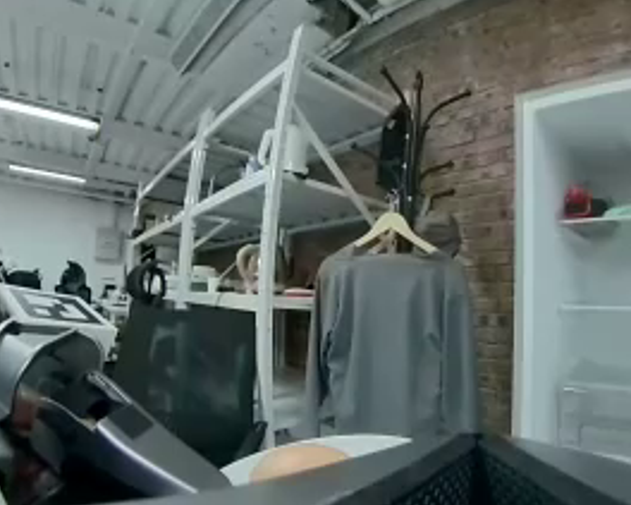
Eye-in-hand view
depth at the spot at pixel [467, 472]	0.09 meters
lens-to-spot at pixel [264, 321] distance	1.20 meters
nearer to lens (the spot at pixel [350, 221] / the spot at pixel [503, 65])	the spot at pixel [503, 65]
